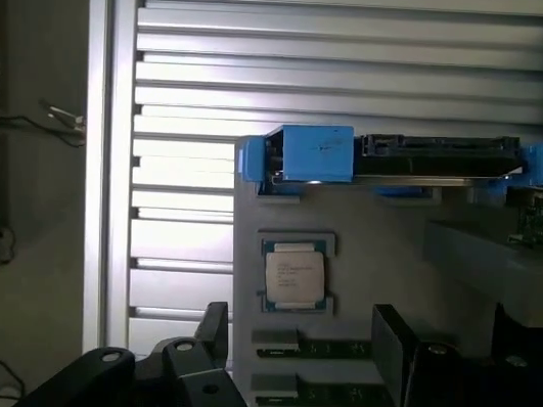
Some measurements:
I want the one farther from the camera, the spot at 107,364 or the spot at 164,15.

spot at 164,15

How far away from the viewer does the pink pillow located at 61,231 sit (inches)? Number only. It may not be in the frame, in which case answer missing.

missing

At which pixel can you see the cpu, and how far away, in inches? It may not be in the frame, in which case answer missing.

296,275, 11.6 inches

